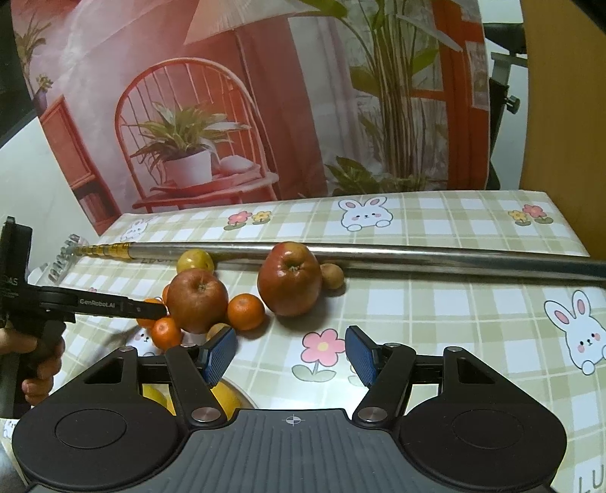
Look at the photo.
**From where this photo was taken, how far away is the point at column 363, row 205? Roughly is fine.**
42 cm

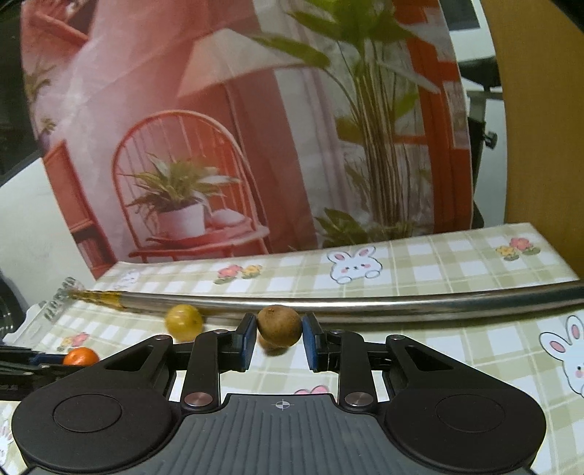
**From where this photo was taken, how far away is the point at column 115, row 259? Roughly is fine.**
85 cm

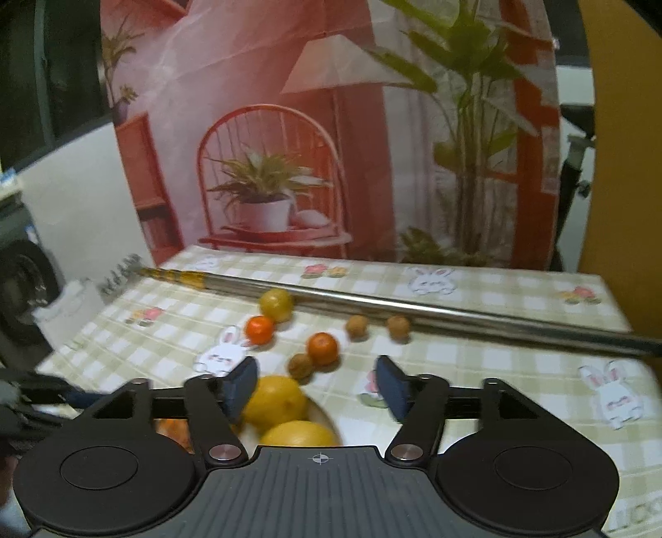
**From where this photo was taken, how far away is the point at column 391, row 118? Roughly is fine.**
58 cm

